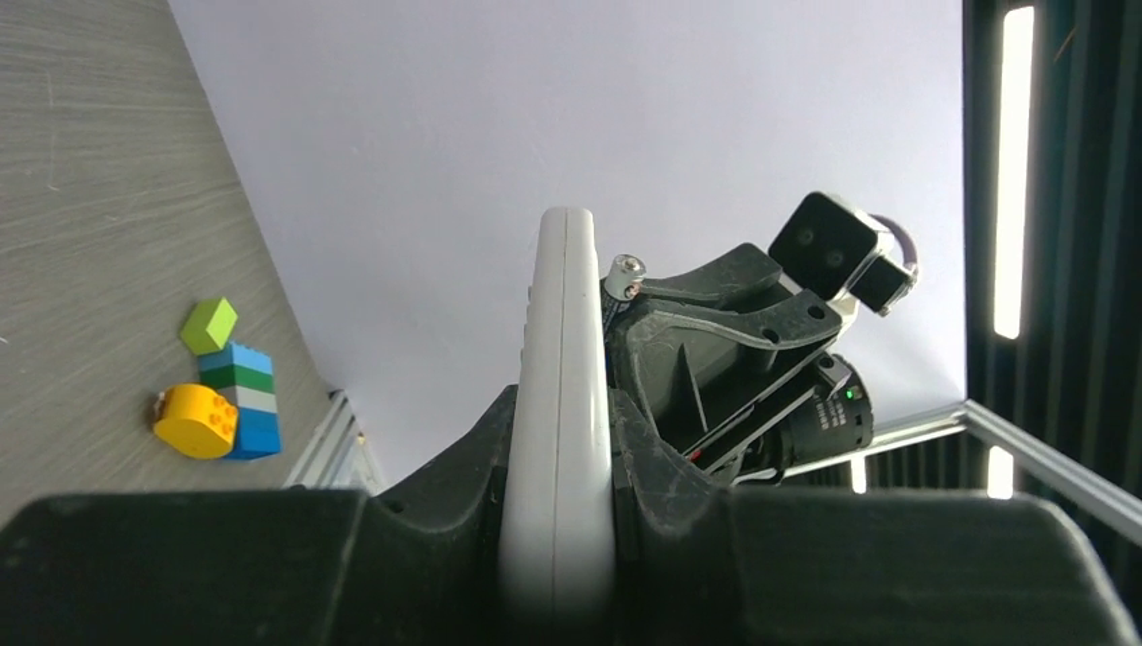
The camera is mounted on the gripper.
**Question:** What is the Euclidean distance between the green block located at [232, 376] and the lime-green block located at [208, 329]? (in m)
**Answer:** Approximately 0.046 m

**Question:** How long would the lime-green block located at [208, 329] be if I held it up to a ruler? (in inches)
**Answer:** Approximately 2.2 in

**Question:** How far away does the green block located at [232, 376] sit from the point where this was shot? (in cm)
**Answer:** Approximately 51.0 cm

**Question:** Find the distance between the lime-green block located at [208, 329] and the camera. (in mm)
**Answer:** Approximately 501 mm

